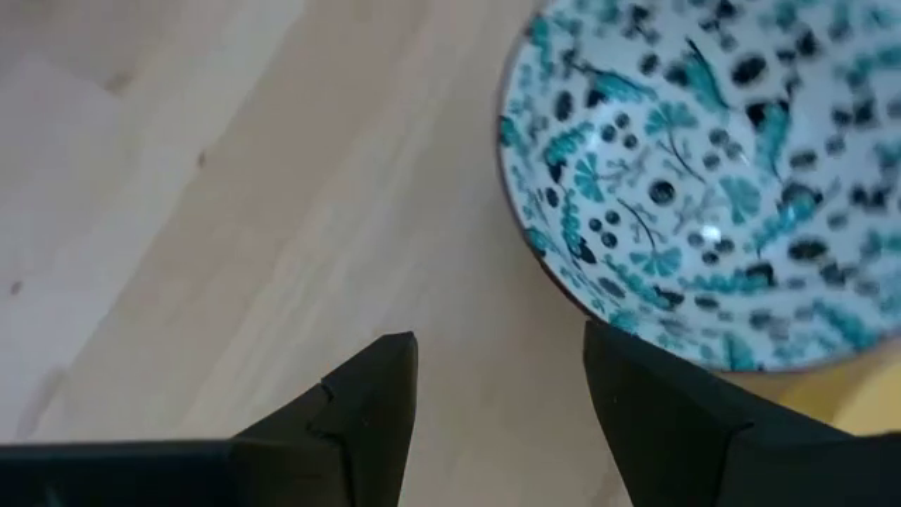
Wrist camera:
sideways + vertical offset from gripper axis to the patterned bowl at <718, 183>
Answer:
0.083 m right / 0.026 m up
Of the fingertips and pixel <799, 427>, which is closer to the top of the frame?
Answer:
the fingertips
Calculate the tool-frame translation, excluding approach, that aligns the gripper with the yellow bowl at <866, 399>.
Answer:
0.131 m right / 0.043 m down
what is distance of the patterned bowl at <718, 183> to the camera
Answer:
0.159 m
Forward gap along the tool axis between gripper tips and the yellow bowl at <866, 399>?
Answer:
0.033 m
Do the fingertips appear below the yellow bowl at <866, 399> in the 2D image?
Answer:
no
